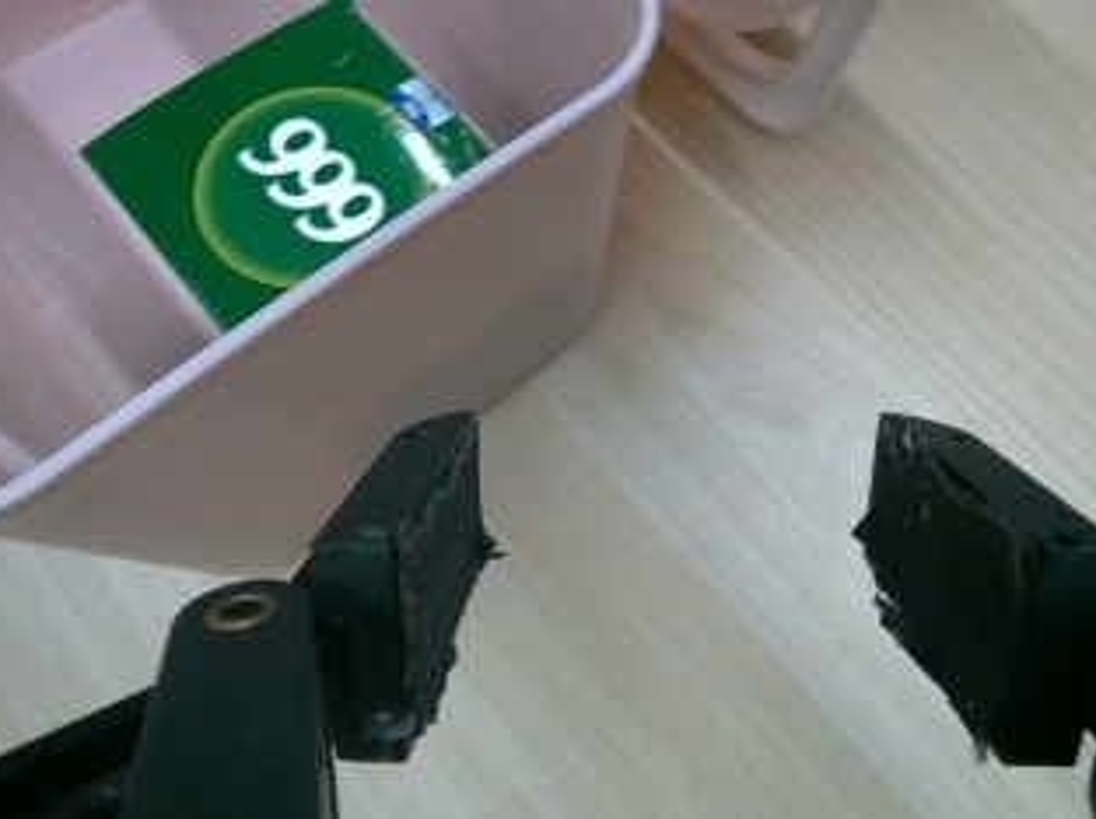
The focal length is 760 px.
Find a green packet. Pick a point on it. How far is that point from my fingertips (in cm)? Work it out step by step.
Where the fingertips would meet: pixel (667, 478), depth ≈ 11.2 cm
Green packet: pixel (306, 138), depth ≈ 17.9 cm
Forward = object depth - fingertip depth = 17.9 - 11.2 = 6.7 cm
Right of the fingertips ≈ -8.0 cm
Down from the fingertips ≈ -7.5 cm
Total distance = √(forward² + right² + down²) = √(6.7² + (-8.0)² + (-7.5)²) = 12.9 cm
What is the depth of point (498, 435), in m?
0.242
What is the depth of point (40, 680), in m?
0.213
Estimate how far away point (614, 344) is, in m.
0.254
